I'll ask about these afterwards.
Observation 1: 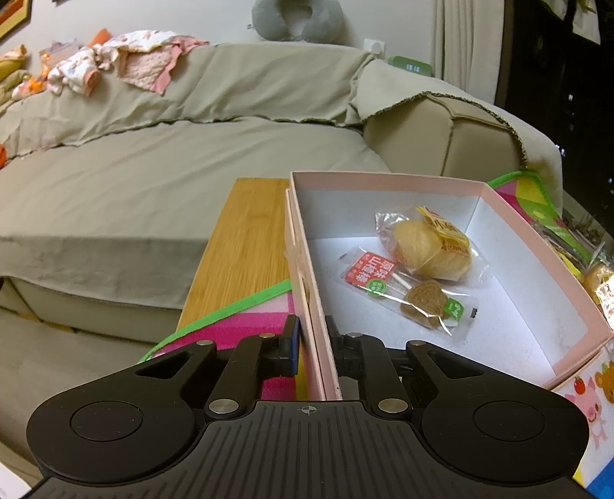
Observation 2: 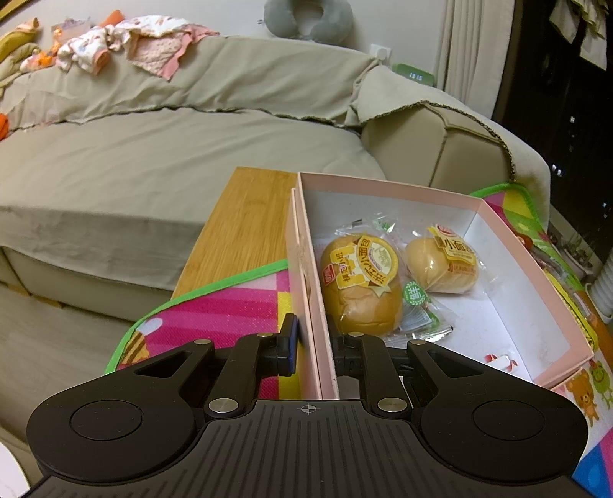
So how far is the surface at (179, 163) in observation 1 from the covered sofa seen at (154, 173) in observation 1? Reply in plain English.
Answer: Looks like 6.2 cm.
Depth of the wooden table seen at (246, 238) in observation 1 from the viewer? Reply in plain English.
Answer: It's roughly 26.8 cm from the lens.
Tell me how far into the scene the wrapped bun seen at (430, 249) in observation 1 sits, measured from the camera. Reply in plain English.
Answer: 21.2 cm.
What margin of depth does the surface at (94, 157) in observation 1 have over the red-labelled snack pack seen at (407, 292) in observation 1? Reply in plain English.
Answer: 40.7 cm more distance.
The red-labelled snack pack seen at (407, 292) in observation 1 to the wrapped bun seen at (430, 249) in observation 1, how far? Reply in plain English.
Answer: I'd say 3.8 cm.
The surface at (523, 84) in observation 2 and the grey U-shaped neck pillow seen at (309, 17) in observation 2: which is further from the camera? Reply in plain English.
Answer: The grey U-shaped neck pillow seen at (309, 17) in observation 2 is further.
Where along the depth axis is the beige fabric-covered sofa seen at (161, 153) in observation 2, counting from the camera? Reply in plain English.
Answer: 56.1 cm or so.
